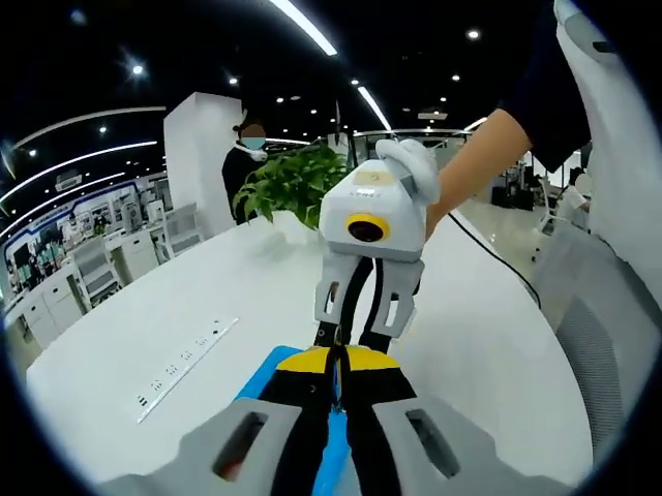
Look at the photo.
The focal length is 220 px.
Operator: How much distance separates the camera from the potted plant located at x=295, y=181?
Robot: about 0.58 m
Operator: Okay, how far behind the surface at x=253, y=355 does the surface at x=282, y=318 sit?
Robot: about 0.08 m
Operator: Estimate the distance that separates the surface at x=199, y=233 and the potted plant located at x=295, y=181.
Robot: about 2.16 m
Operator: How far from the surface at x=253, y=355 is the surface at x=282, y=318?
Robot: about 0.10 m
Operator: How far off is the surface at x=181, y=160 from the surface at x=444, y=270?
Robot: about 3.48 m
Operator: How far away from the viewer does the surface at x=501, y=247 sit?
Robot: about 2.41 m
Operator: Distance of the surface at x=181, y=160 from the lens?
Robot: about 2.44 m
